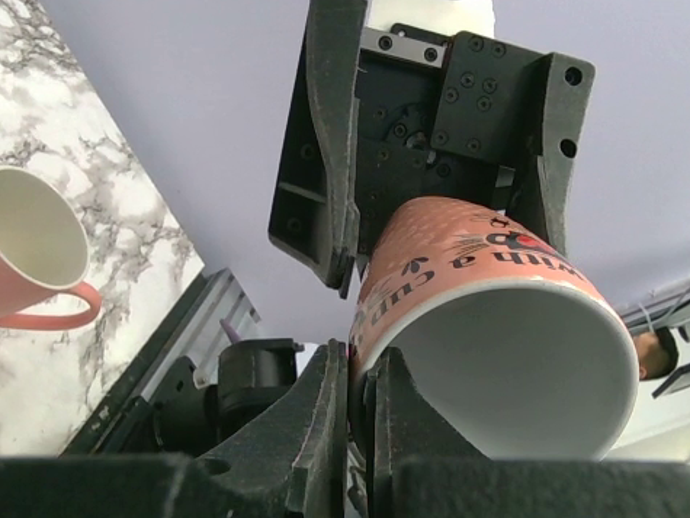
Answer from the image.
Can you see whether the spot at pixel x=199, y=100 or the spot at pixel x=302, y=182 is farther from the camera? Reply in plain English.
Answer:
The spot at pixel x=199, y=100 sits farther back.
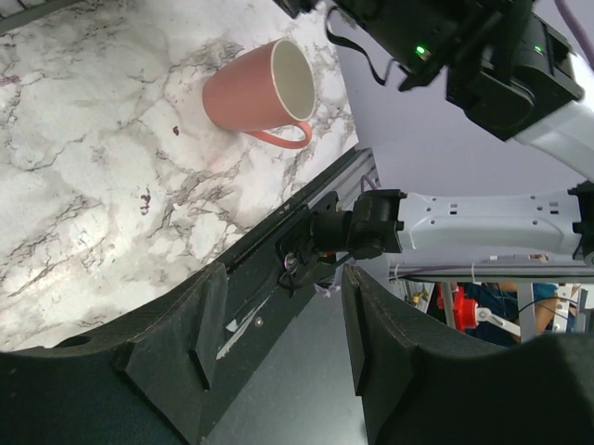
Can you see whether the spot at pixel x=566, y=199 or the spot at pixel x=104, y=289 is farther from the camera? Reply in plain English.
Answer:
The spot at pixel x=566, y=199 sits farther back.
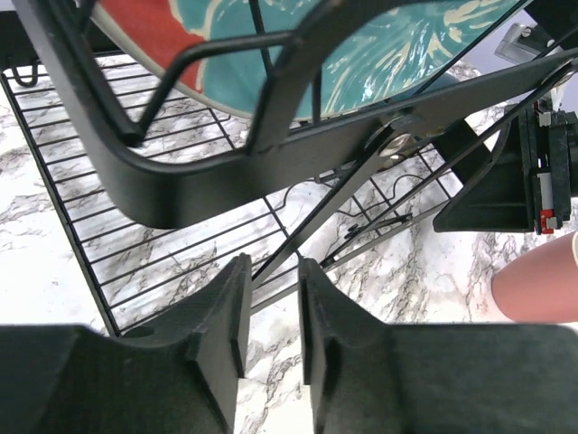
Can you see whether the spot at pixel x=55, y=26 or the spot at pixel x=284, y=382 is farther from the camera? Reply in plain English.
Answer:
The spot at pixel x=284, y=382 sits farther back.
